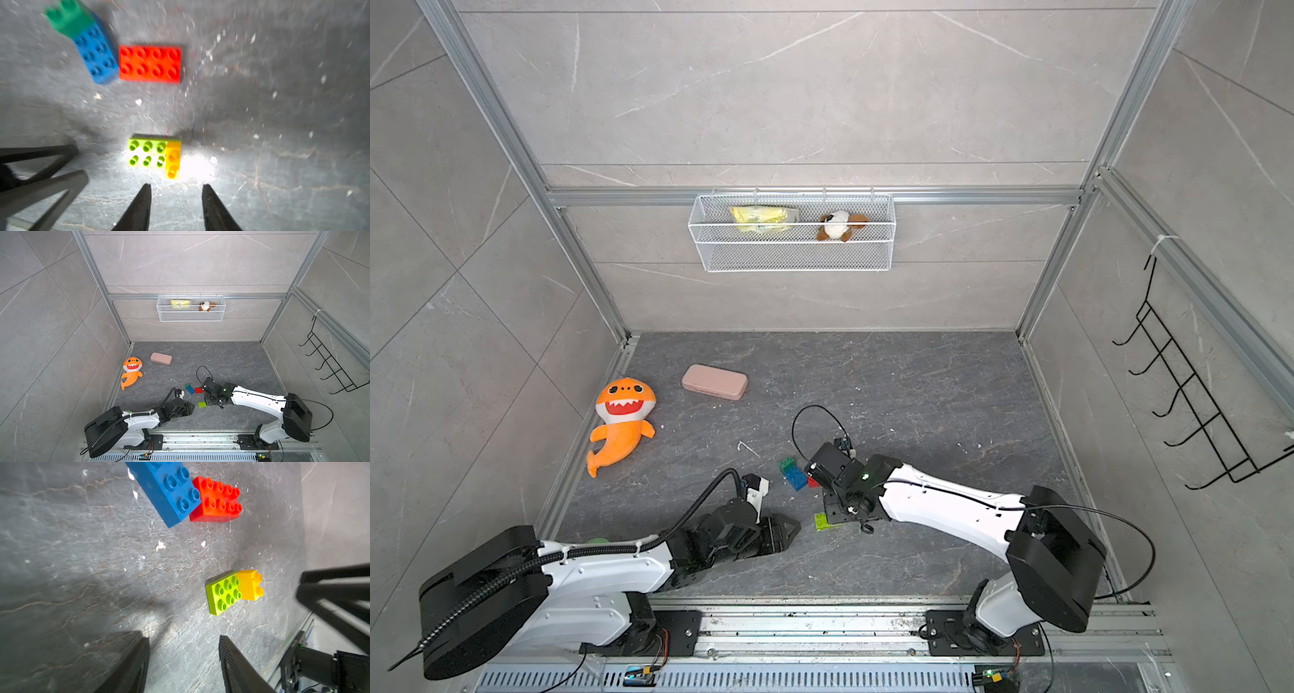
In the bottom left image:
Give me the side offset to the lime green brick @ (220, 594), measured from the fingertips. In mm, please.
I'd say 38 millimeters right.
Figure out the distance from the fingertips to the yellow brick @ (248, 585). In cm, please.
Around 10.0 centimeters to the yellow brick @ (248, 585).
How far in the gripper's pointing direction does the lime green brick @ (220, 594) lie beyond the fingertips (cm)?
4.7 centimeters ahead.
